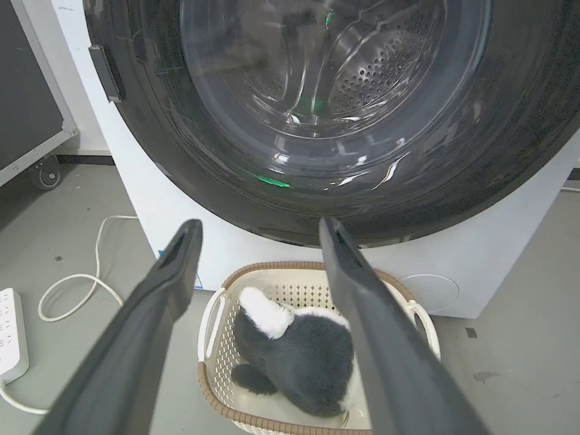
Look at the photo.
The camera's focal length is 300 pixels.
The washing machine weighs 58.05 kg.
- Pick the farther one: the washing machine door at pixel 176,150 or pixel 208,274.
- pixel 208,274
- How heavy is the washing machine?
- 58.05 kg
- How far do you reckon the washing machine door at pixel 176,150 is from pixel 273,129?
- about 13.0 cm
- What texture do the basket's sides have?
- perforated with small holes
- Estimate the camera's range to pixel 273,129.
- about 39.4 cm
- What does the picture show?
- A gripper reaches toward a basket holding a dark, fuzzy item with white parts, on a grey floor in front of a front-loading washing machine.
